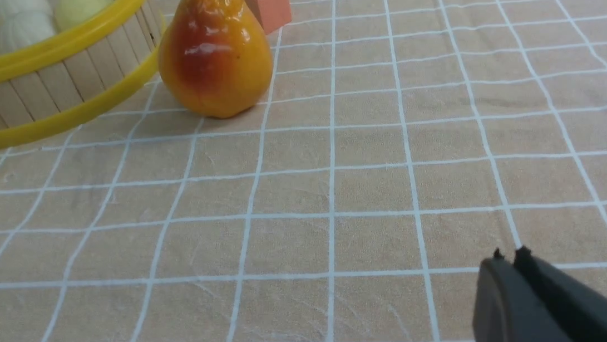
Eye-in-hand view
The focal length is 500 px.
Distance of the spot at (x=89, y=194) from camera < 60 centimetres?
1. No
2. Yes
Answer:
2.
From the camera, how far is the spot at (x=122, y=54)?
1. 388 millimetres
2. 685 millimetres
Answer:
1.
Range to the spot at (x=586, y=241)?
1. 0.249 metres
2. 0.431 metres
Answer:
1.
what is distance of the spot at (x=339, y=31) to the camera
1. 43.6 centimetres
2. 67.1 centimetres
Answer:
1.
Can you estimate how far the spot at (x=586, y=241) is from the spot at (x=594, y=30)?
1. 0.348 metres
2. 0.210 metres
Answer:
2.
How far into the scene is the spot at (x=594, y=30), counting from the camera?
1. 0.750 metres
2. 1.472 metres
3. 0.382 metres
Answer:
3.
